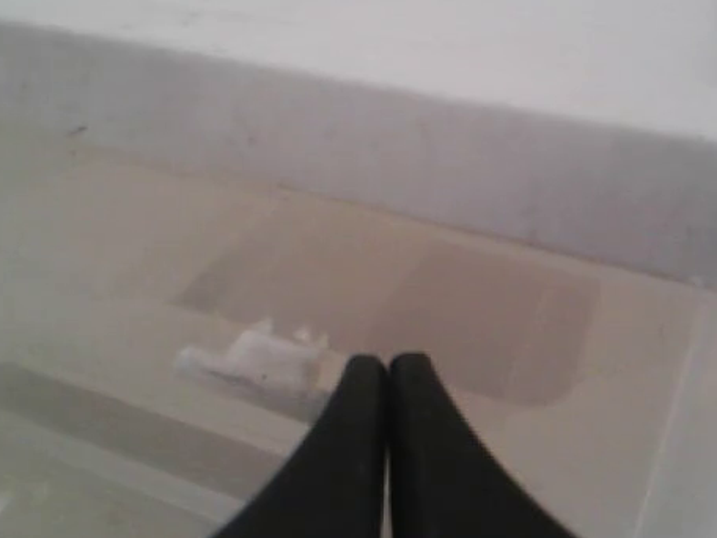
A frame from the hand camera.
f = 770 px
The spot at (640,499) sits twelve centimetres from the camera.
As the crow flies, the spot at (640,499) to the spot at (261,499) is seven centimetres.
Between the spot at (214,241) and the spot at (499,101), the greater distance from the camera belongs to the spot at (214,241).
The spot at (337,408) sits ten centimetres from the camera.
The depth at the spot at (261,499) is eight centimetres.
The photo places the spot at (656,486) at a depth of twelve centimetres.
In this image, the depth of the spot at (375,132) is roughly nine centimetres.
